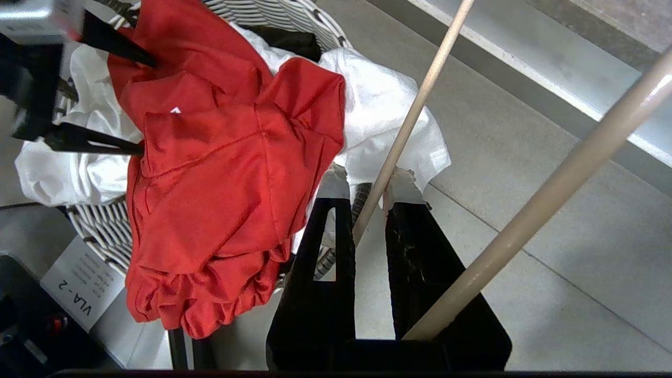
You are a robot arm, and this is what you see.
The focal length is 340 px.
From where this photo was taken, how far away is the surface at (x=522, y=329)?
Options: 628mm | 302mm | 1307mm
628mm
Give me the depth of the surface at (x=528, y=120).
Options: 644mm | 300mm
644mm
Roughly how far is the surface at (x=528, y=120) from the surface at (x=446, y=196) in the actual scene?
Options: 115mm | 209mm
209mm
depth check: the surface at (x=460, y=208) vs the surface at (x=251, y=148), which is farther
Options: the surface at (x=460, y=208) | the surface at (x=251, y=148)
the surface at (x=460, y=208)
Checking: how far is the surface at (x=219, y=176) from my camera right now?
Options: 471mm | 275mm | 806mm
275mm
